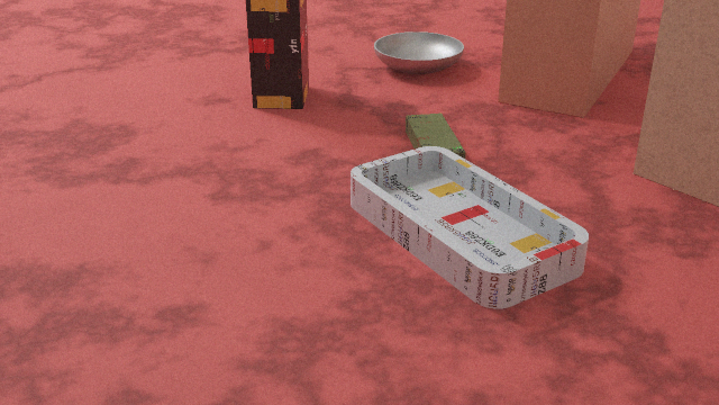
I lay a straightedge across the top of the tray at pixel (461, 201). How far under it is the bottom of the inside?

1.5 centimetres

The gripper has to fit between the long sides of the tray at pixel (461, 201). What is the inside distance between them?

6.2 centimetres

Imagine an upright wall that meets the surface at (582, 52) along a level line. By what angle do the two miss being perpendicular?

90 deg

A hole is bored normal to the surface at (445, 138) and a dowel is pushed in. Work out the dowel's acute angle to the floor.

90 deg

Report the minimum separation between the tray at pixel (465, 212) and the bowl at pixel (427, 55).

17.4 centimetres

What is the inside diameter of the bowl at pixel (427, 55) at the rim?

7.8 centimetres

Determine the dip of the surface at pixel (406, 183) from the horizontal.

2 deg

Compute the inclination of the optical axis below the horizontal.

29 deg

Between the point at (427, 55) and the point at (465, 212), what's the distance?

30.0 centimetres

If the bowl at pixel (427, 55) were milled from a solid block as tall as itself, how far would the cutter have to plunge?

2.0 centimetres

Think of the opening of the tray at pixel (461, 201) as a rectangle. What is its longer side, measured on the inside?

13.2 centimetres

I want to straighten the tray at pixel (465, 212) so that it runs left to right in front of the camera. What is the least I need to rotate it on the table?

57 deg

